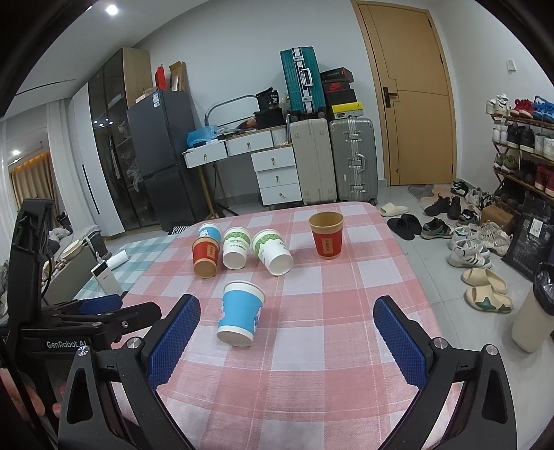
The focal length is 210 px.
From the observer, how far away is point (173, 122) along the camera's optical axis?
1.621 metres

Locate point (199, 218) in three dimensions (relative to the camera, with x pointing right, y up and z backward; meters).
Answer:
(-0.901, 0.225, -2.098)

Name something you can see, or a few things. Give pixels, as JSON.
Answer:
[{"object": "bin", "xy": [533, 312]}]

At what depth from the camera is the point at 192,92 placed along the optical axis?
5.929ft

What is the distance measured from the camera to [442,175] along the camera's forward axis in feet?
6.395

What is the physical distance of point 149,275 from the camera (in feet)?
1.723

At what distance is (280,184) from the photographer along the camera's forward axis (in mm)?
1786

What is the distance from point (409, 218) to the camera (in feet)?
4.392

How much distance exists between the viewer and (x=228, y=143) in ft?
5.347

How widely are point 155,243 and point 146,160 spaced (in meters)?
1.365

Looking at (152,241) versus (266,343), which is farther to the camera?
(152,241)

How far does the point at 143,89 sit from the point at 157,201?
1432 mm

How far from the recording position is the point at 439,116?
1.619 metres

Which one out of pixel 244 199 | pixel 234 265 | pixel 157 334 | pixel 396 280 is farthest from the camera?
pixel 244 199

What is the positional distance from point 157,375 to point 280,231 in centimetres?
56.0

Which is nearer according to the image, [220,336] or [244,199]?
[220,336]

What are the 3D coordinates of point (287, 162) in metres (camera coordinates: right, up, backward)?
(0.014, 0.632, -1.673)

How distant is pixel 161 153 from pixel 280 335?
6.809 feet
